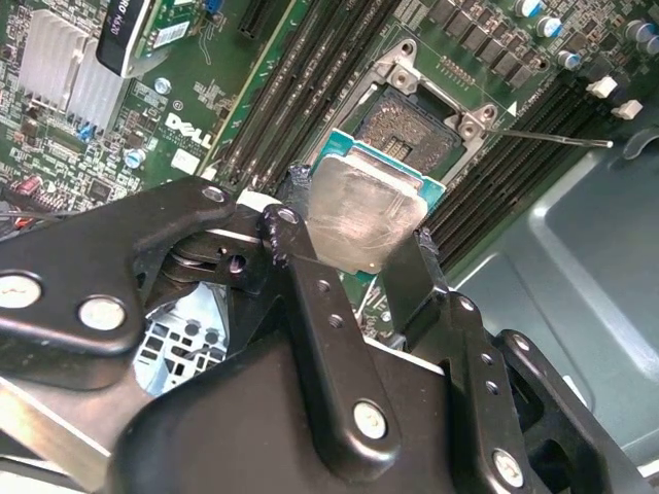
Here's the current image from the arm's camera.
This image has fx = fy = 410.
Question: How distant is point <268, 305> from the cpu @ <360, 211>? Report lengths in cm. Tell me briefly.
Answer: The Euclidean distance from the cpu @ <360, 211> to point <268, 305> measures 6.1 centimetres.

Question: does the cpu @ <360, 211> exceed 24 centimetres in distance from the camera
Write 1 for yes and 0 for no.
Answer: 0

Question: In this picture, how far from the camera is the thin locking lever @ <546, 137>? Report lengths in cm. Tell me briefly.
Answer: Measured from the camera, the thin locking lever @ <546, 137> is 21.7 centimetres away.

Question: Find the depth of point <515, 68>. Report lengths in cm. Tell me briefly.
Answer: The depth of point <515, 68> is 19.9 centimetres.

Question: For this image, determine the depth of point <20, 56>. Report lengths in cm. Tell me briefly.
Answer: From where the picture was taken, point <20, 56> is about 19.9 centimetres away.

Question: Of the two, point <281, 98> and point <533, 450>, which is closest to the camera? Tell me briefly.
Answer: Of point <281, 98> and point <533, 450>, the camera is closer to point <533, 450>.

Question: Kindly provide the distance between the thin locking lever @ <546, 137> and point <566, 234>. Report lengths in cm. Tell me briefly.
Answer: A straight line from the thin locking lever @ <546, 137> to point <566, 234> would be 5.4 centimetres long.

Question: What's the straight distance from point <400, 445> over to point <515, 68>? Report lengths in cm. Tell me briefly.
Answer: Straight-line distance, point <400, 445> to point <515, 68>: 19.8 centimetres.

